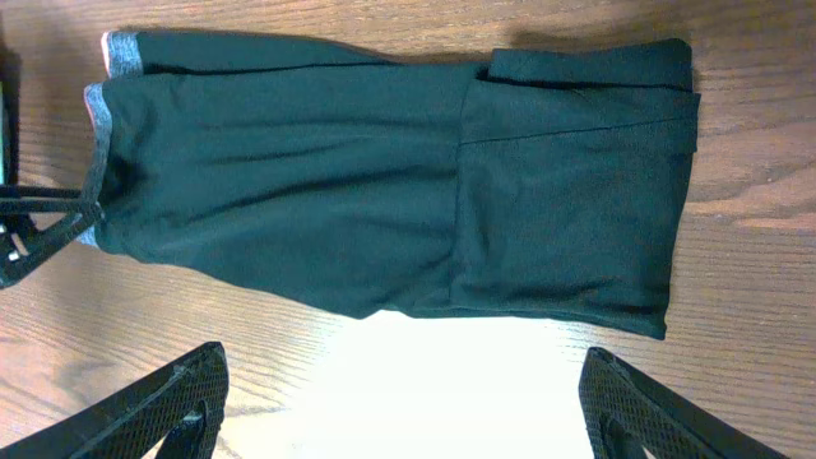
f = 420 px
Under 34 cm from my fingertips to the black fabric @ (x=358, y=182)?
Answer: Yes.
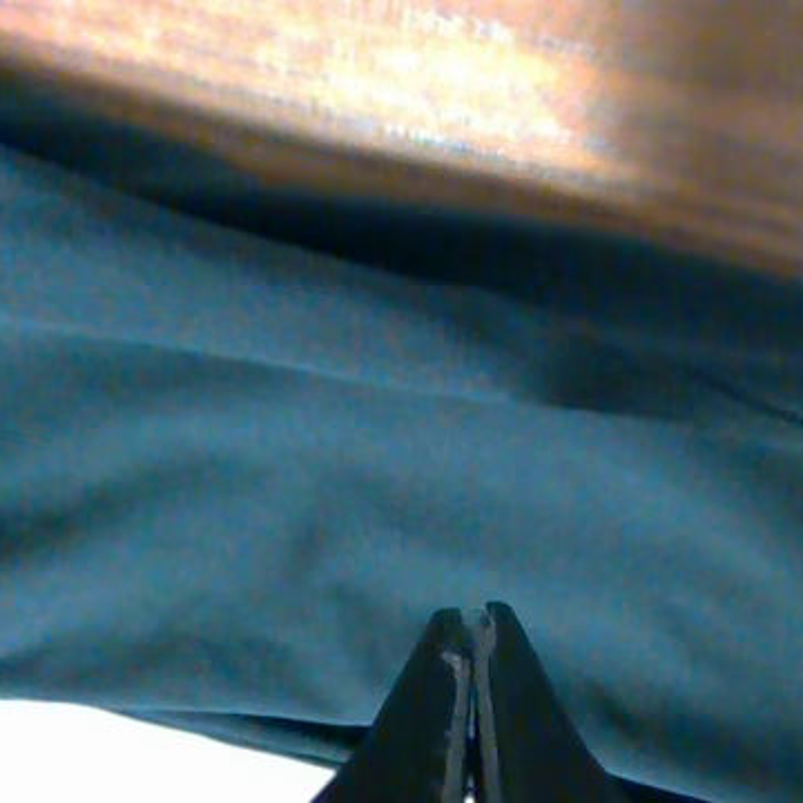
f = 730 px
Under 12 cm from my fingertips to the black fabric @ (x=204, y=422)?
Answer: Yes.
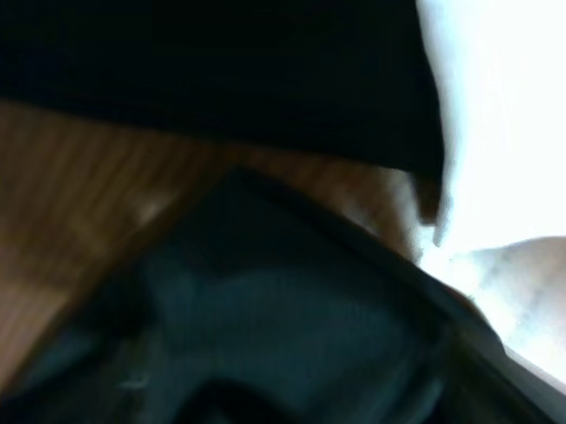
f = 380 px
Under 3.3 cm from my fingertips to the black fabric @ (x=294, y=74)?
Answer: No.
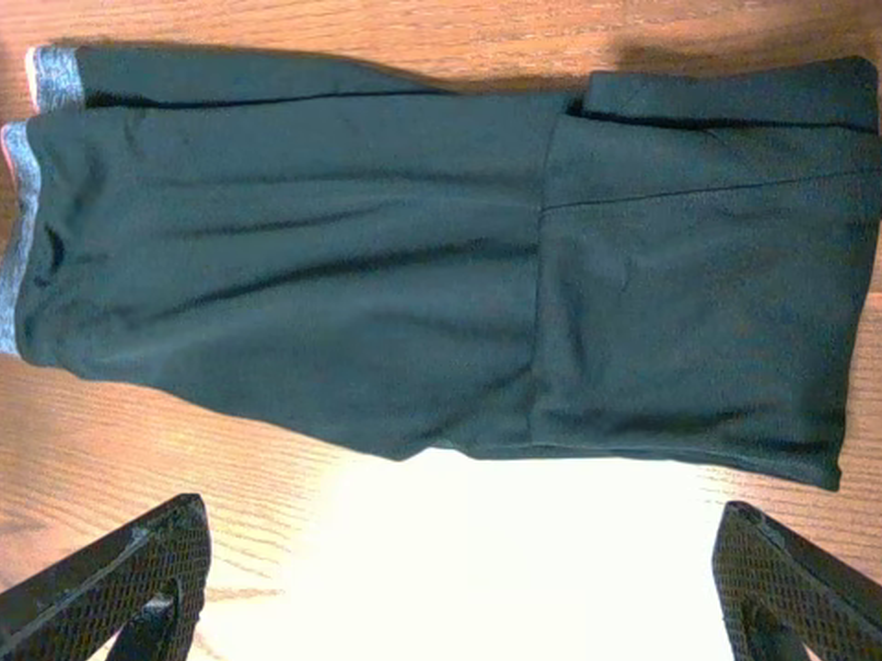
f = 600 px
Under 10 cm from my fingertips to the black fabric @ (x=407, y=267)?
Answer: No.
